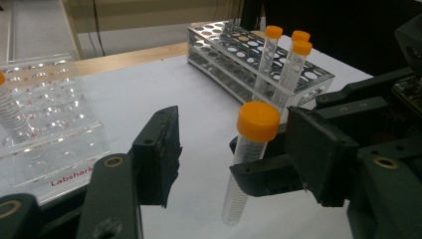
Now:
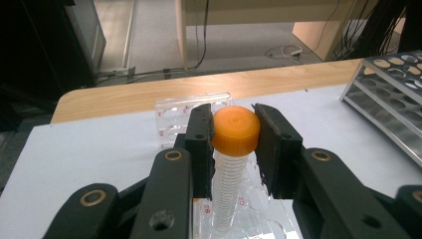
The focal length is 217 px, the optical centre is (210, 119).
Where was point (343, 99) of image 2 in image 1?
[188, 61]
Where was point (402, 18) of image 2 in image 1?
[262, 17]
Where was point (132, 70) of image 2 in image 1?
hidden
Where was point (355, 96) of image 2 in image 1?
[194, 57]
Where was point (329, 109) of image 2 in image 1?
[178, 69]
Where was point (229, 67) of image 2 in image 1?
hidden
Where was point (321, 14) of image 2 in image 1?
[207, 15]
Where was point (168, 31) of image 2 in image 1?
[62, 42]
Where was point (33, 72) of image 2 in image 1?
out of view
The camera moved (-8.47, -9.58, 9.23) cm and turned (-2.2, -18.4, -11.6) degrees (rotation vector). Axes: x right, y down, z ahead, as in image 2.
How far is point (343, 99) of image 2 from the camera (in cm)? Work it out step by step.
In image 1: (188, 61)
Lens distortion: small
With the camera's turn undone = (188, 61) rotated by (2.2, 18.4, 11.6) degrees = (272, 54)
Parallax in x = 272 − 343 = -71 px
Pixels from centre = 272 − 210 = 62 px
Depth = (focal length × move right − pixels from centre × move ahead) / parallax = (217 × (-8.47) − 62 × 9.23) / (-71) = (-1837.99 − 572.26) / (-71) = -2410.25 / (-71) = 33.9 cm
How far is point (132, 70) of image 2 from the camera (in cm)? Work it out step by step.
In image 1: hidden, so can't triangulate
Estimated depth ≈ 159.2 cm
